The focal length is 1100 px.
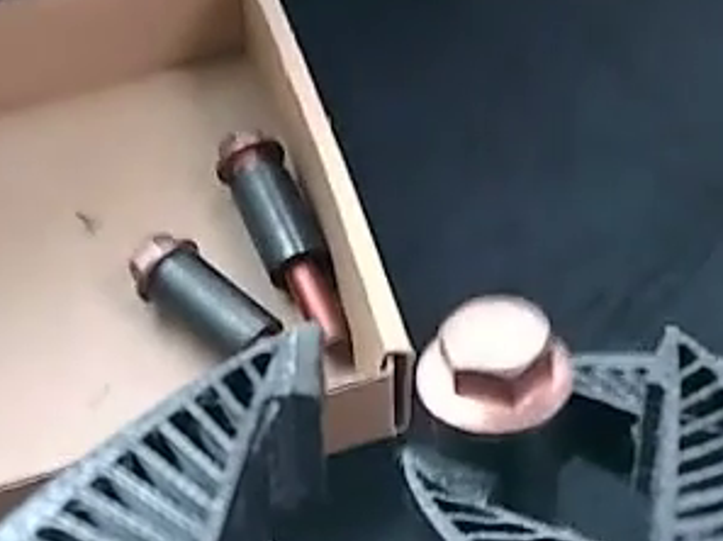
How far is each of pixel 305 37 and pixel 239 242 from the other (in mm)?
85

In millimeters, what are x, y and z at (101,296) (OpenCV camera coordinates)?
(-72, 7, 311)

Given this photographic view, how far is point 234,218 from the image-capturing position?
12.72 inches

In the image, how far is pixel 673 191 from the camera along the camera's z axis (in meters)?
0.33

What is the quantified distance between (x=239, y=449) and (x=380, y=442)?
18.6 centimetres

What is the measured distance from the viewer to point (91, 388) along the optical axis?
0.970ft

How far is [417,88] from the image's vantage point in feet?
1.16

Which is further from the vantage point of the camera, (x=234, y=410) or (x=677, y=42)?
(x=677, y=42)

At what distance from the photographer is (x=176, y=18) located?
1.125ft

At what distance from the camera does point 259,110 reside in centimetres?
34.7

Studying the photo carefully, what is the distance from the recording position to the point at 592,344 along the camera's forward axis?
0.997 feet

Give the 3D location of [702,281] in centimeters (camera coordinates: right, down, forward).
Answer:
(9.8, 0.3, 31.7)

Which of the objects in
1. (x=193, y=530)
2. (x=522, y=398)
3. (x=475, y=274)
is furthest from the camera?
(x=475, y=274)

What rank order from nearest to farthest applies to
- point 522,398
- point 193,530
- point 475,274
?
point 193,530, point 522,398, point 475,274

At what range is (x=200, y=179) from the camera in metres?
0.33

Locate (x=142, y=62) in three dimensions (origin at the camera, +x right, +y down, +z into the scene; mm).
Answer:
(-69, -66, 347)

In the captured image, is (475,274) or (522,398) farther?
(475,274)

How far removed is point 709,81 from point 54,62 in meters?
0.21

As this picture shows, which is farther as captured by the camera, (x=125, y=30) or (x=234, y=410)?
(x=125, y=30)

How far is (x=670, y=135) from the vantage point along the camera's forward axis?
0.35 meters

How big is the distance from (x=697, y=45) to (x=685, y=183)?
0.202 feet

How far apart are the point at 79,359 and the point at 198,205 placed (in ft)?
0.18

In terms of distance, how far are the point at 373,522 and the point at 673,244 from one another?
4.78 inches
